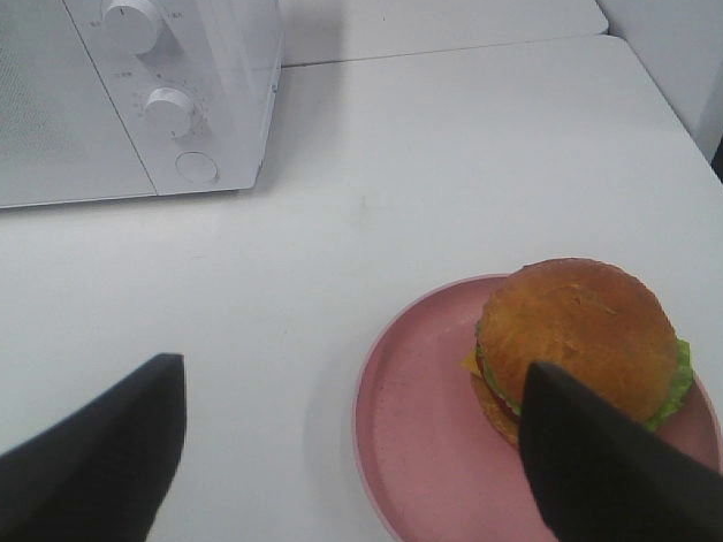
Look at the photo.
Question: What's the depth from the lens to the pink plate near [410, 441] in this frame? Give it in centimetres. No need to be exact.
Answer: About 36 cm from the camera.

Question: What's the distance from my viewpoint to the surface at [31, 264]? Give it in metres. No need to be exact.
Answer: Its depth is about 0.51 m.

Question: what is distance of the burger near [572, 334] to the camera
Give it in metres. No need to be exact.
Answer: Roughly 0.29 m from the viewpoint.

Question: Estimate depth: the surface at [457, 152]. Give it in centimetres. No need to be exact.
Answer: 55 cm or so.

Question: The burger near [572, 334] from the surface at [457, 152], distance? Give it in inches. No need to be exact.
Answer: ~12 in

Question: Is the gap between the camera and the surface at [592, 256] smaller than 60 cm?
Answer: Yes.

